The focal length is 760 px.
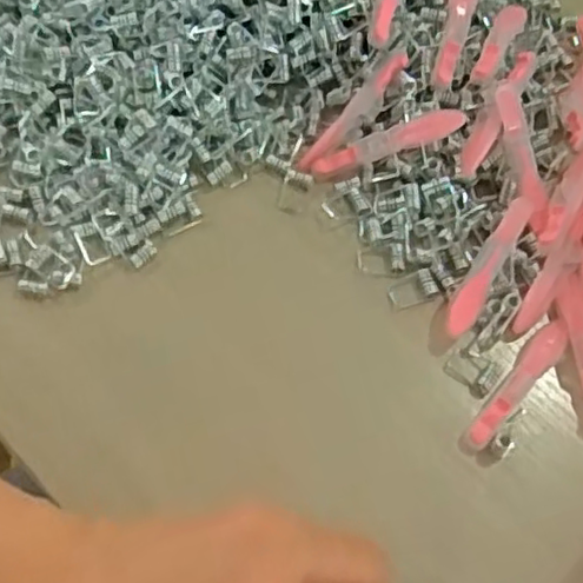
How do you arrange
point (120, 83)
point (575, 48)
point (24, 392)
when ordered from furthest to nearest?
point (575, 48)
point (120, 83)
point (24, 392)

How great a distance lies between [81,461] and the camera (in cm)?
33.7

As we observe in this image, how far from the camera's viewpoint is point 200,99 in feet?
1.27

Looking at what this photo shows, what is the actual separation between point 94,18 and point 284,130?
0.380 ft

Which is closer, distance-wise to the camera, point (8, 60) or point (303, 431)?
point (303, 431)

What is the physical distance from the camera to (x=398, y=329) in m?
0.37

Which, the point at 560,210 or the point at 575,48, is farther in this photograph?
the point at 575,48

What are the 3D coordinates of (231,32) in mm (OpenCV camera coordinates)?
(-31, -136, 393)

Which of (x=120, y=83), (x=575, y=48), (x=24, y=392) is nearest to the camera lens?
(x=24, y=392)

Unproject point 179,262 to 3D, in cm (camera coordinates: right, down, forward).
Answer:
(-5.5, -1.5, 37.2)

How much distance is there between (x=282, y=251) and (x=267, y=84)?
95 millimetres

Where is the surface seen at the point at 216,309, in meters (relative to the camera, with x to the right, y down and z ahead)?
(-0.036, 0.008, 0.365)

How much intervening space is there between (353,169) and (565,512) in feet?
0.62

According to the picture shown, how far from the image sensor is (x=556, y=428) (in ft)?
1.15

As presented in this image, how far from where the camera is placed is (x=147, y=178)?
1.225ft

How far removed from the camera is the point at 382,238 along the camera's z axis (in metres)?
0.38

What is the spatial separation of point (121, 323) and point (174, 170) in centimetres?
8.1

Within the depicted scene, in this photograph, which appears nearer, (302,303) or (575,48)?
(302,303)

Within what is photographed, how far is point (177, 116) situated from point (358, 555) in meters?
0.23

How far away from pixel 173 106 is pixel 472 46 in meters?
0.16

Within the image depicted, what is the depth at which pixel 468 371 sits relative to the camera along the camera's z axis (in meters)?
0.35

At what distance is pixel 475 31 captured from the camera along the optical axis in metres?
0.41

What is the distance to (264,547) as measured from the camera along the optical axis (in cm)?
24.2
